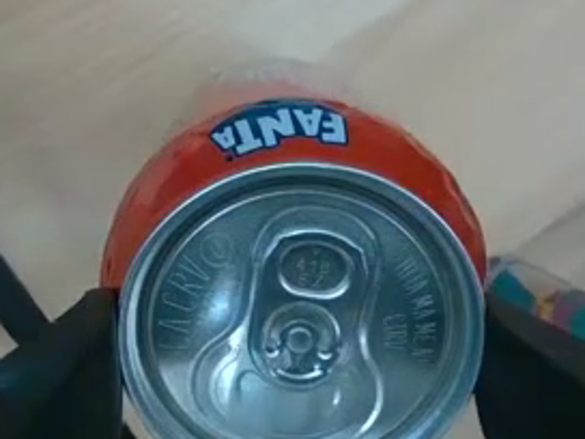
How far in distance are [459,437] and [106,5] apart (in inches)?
16.13

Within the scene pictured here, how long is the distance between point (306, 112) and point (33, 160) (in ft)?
0.45

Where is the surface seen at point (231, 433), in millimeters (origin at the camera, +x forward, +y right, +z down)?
(104, -9, 32)

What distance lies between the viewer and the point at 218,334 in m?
0.10

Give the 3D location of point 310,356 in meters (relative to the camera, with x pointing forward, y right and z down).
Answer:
(0.103, 0.002, 0.020)

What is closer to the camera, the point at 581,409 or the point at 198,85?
the point at 581,409

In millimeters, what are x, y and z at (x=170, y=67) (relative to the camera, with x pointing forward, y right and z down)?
(221, -40, -49)

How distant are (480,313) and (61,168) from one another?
0.16m

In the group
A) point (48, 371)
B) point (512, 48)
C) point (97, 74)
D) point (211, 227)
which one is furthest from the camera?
point (512, 48)

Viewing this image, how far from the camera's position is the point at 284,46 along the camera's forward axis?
0.23 meters

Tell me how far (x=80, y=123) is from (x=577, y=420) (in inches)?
6.96

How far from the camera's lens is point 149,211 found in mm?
99

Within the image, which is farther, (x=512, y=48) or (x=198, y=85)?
(x=512, y=48)

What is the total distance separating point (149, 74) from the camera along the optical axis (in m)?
0.22

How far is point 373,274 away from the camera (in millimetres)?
102

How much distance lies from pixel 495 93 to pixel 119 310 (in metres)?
0.20

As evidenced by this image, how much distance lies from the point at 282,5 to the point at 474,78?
0.08 meters

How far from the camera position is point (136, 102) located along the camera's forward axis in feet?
0.72

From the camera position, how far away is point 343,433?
0.348 ft

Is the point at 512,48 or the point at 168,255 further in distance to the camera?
the point at 512,48

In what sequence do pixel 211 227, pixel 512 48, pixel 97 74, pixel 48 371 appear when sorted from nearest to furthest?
pixel 48 371
pixel 211 227
pixel 97 74
pixel 512 48

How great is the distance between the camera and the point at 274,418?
0.10 meters

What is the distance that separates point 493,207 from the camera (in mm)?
280
